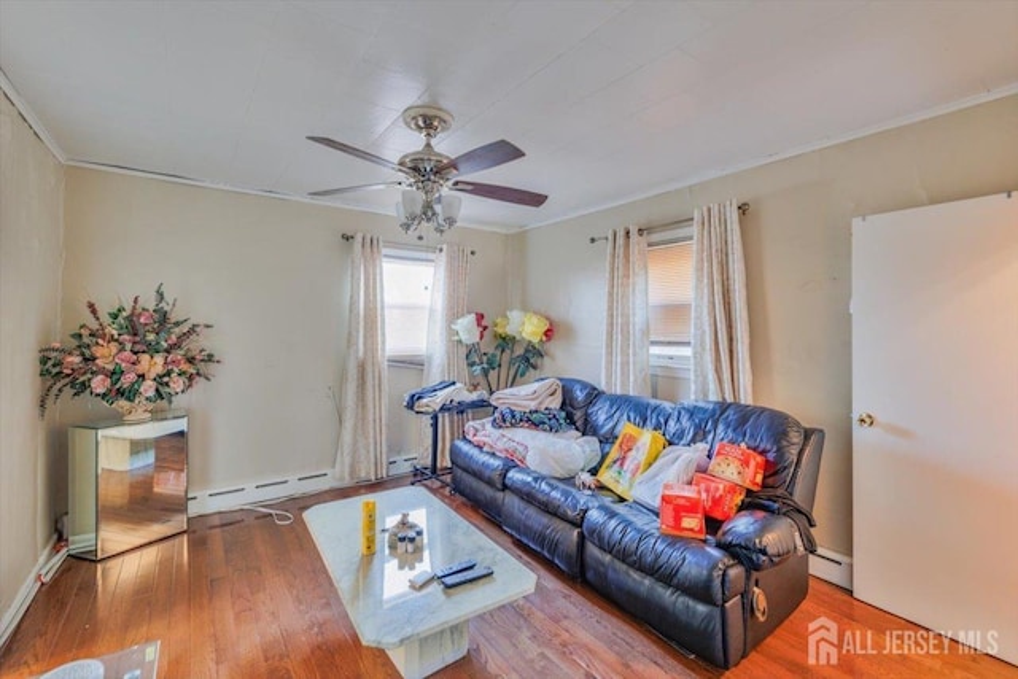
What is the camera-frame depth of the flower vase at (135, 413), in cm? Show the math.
Opposite edges: (111, 407), (154, 408)
True size across the view ≈ 27.7 cm
Size in pixels = √((154 - 111)² + (408 - 407)²) = 43 px
Focal length ≈ 450 px
Distance = focal length × true size / size in pixels = 450 × 27.7 / 43 = 289.9 cm
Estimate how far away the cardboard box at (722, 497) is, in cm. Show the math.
Opposite edges: (692, 482), (743, 501)
True size across the view ≈ 26.4 cm
Size in pixels = √((743 - 692)² + (501 - 482)²) = 54 px
Distance = focal length × true size / size in pixels = 450 × 26.4 / 54 = 220.0 cm
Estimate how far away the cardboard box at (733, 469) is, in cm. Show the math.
Opposite edges: (712, 455), (765, 475)
True size across the view ≈ 28.6 cm
Size in pixels = √((765 - 712)² + (475 - 455)²) = 57 px
Distance = focal length × true size / size in pixels = 450 × 28.6 / 57 = 225.8 cm
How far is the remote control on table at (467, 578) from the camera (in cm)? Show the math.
Opposite edges: (441, 585), (492, 569)
True size across the view ≈ 21.0 cm
Size in pixels = √((492 - 441)² + (585 - 569)²) = 53 px
Distance = focal length × true size / size in pixels = 450 × 21.0 / 53 = 178.3 cm
